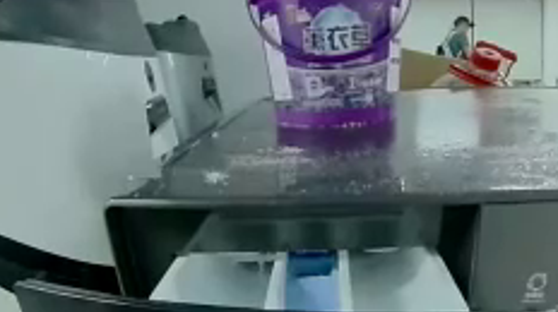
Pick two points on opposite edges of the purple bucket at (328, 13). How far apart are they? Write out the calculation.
Physical span ≈ 13.8 cm
Edge pixels: (258, 32), (398, 32)
Span in the image = 398 − 258 = 140 px
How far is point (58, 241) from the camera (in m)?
0.403
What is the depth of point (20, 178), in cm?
36.9
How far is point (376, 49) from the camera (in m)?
0.323
